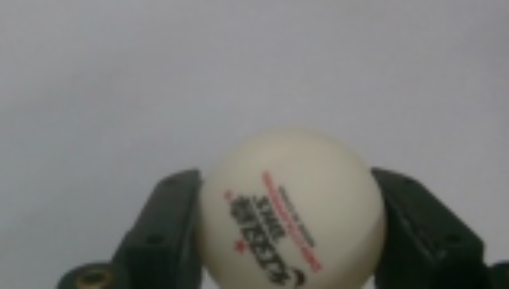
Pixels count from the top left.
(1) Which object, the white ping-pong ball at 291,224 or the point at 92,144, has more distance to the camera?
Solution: The point at 92,144
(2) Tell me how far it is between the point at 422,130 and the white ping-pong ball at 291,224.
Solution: 7.6 inches
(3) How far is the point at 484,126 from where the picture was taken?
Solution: 9.9 inches
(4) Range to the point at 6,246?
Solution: 6.2 inches
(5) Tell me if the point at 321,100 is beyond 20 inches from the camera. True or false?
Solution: False
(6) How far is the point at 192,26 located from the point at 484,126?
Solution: 6.9 inches
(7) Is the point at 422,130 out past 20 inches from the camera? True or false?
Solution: False
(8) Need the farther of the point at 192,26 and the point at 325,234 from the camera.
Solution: The point at 192,26
